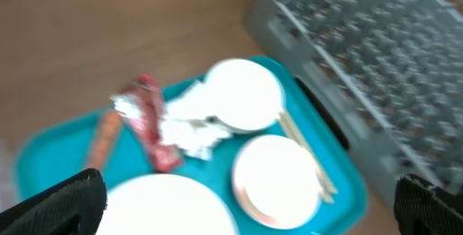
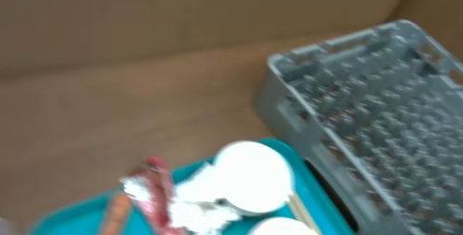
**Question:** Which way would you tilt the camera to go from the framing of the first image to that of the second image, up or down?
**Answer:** Up

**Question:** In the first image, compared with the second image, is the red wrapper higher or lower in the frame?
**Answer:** Higher

